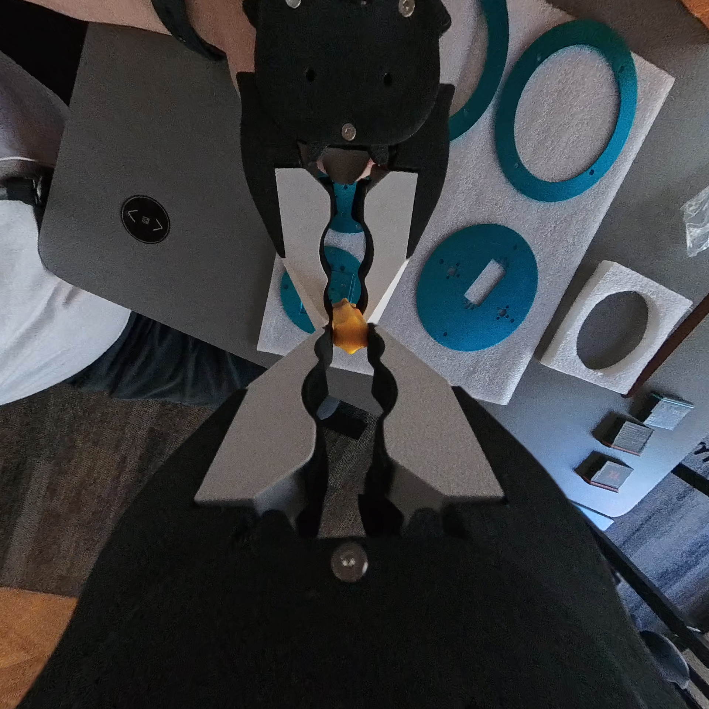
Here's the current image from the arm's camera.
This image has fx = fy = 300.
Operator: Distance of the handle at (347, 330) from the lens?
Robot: ~5.4 in
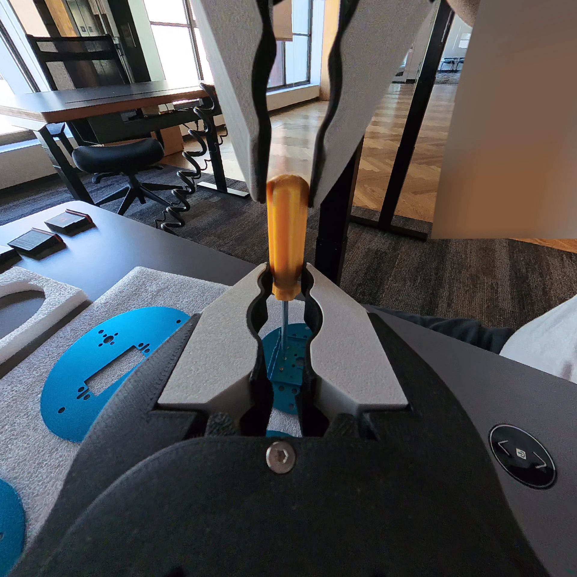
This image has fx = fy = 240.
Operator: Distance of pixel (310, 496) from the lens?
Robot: ~1.8 in
